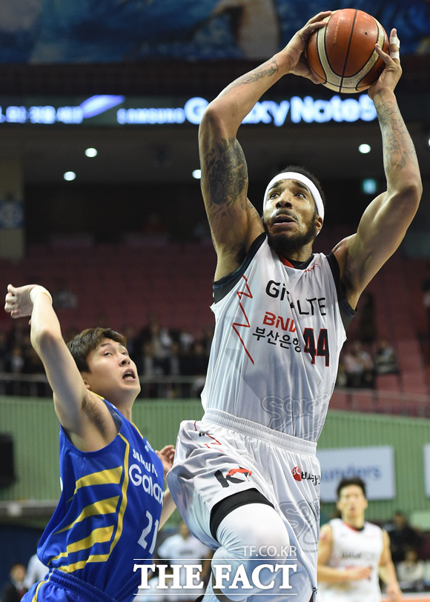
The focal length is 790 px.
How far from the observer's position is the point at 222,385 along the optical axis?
3.55 m

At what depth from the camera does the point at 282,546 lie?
302 centimetres

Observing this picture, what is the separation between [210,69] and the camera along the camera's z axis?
1777cm

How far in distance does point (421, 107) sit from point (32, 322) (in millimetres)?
16217

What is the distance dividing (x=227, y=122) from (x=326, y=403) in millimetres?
1367

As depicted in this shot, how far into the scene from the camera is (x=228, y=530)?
3006mm

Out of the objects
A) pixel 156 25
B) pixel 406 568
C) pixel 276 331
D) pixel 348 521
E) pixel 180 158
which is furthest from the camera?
pixel 180 158

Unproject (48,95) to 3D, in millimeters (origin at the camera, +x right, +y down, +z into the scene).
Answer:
(-3680, -4541, 17531)

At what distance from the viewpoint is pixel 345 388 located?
15562 millimetres

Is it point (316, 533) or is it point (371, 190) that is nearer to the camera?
point (316, 533)

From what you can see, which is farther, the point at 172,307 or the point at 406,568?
the point at 172,307

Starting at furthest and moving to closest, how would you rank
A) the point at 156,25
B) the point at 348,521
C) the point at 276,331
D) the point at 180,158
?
the point at 180,158 → the point at 156,25 → the point at 348,521 → the point at 276,331

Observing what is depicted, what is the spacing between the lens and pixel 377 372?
16125 mm

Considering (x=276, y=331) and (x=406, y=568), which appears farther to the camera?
(x=406, y=568)

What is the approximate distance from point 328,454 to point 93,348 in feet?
38.1

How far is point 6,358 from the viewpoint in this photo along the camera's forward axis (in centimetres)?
1516

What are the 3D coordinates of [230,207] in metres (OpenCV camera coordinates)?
(0.07, -0.42, 3.58)

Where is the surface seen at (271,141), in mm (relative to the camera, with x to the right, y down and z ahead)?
(1393, -3932, 19469)

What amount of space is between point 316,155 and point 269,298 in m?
17.8

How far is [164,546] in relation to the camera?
12375mm

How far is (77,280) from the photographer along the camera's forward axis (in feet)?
62.8

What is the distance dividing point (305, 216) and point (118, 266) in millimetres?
16460

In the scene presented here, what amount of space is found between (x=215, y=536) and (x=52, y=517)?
3.18ft
